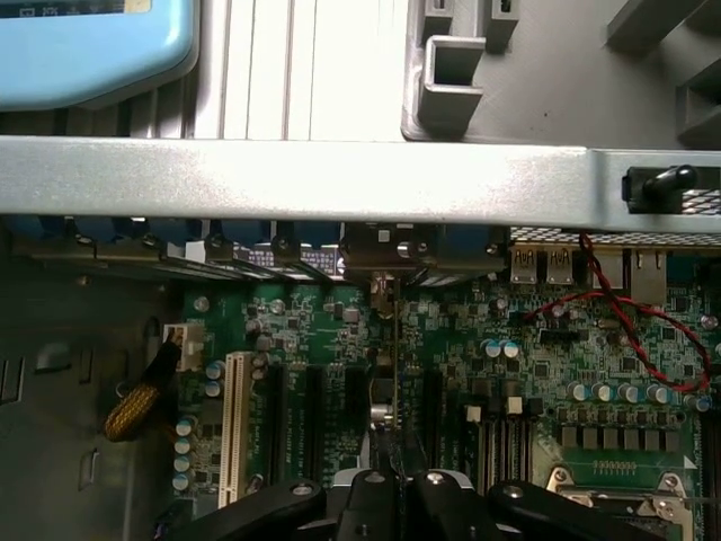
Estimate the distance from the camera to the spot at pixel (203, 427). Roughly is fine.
0.23 m
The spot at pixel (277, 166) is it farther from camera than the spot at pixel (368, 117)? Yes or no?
no
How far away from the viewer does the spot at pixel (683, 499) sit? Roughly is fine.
0.22 m
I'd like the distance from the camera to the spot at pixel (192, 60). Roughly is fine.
0.24 m
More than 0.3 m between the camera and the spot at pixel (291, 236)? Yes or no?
no
